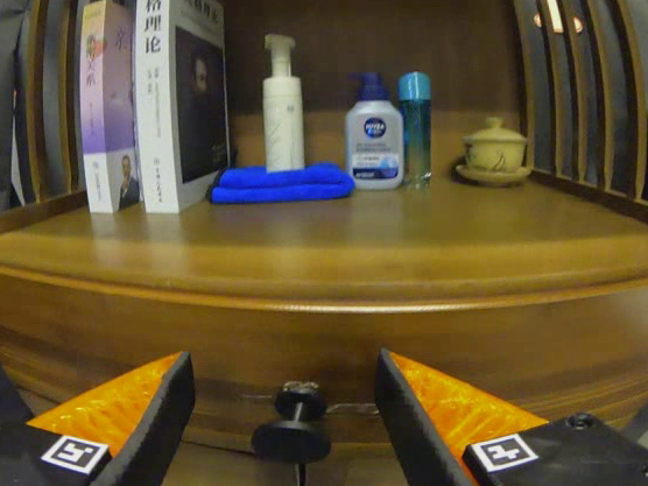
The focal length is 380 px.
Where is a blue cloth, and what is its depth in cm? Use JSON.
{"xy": [315, 183], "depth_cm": 35.1}
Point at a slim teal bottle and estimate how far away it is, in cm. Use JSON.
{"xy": [414, 90], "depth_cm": 37.5}
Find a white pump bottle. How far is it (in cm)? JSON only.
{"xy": [279, 86], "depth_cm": 39.2}
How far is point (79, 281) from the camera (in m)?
0.189
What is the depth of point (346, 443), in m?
0.169
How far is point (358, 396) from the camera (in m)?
0.164
